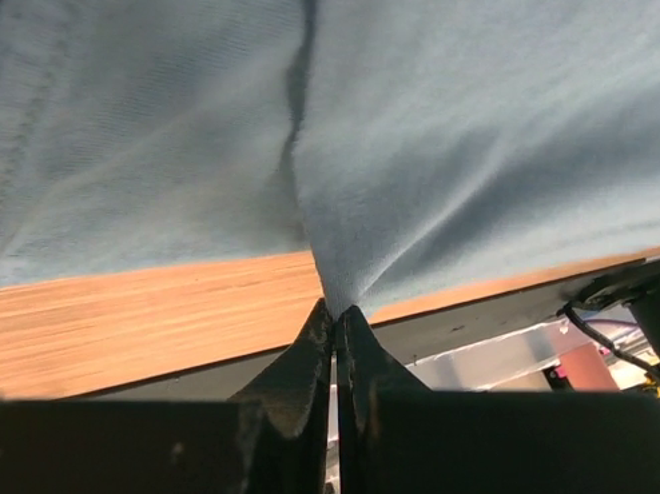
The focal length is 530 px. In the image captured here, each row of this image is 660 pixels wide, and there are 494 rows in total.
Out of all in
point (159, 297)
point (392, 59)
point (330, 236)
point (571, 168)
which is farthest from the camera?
point (159, 297)

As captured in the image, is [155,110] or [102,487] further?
[155,110]

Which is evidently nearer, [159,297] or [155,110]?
[155,110]

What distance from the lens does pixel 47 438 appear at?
0.107ft

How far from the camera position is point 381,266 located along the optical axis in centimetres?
14.8

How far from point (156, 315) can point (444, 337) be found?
0.26m

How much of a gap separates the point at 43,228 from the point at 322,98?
0.07 m

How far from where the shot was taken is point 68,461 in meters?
0.03

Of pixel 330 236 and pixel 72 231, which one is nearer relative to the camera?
pixel 72 231

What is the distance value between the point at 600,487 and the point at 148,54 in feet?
0.25

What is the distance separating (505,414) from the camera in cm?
3.3

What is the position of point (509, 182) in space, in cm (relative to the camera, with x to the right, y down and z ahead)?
(5.4, -1.9, 15.5)

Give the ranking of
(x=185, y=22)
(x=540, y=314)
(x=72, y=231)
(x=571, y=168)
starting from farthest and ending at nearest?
(x=540, y=314) → (x=571, y=168) → (x=72, y=231) → (x=185, y=22)

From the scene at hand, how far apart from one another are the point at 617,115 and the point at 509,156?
0.115 feet

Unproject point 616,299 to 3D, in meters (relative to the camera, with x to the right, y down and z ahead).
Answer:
(0.246, 0.045, 0.440)

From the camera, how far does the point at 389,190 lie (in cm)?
13.8

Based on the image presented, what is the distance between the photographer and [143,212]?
0.393ft

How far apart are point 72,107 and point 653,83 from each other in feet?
0.47

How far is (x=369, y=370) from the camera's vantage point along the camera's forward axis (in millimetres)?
90

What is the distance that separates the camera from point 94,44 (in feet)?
0.23

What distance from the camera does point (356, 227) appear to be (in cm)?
13.9

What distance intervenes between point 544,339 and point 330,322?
52.2 cm

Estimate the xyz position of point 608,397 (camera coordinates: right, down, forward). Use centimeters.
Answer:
(1.8, 1.0, 3.4)
